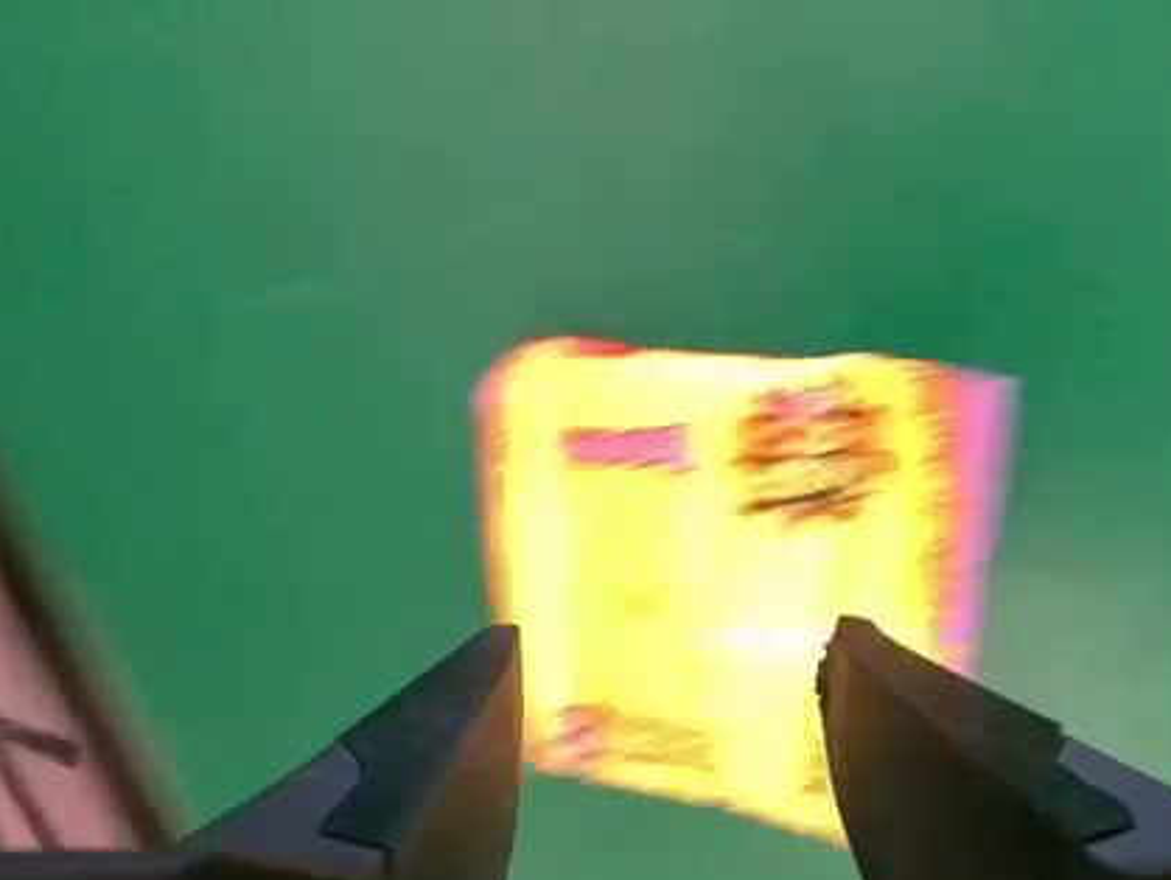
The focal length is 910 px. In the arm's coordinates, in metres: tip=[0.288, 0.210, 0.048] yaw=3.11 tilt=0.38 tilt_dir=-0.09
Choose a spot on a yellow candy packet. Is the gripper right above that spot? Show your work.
Yellow candy packet: pixel (732, 500)
Spot straight below the gripper: (755, 547)
Offset right in the picture ≈ -0.004 m
Offset up in the picture ≈ 0.008 m
Picture right, in the arm's axes = (cos(yaw), sin(yaw)) = (cos(3.11), sin(3.11)) = (-1.000, 0.032)
Picture up, in the arm's axes = (-sin(yaw), cos(yaw)) = (-0.032, -1.000)
Move = offset right * picture right + offset up * picture up = -0.004 * (-1.000, 0.032) + 0.008 * (-0.032, -1.000) = (0.004, -0.008) m
New position = tip + move = (0.288, 0.210) + (0.004, -0.008) = (0.292, 0.202) m
Length of the move = sqrt(0.004^2 + (-0.008)^2) = 0.009 m
Lined up (within 0.02 m)? 0.009 < 0.02, so yes
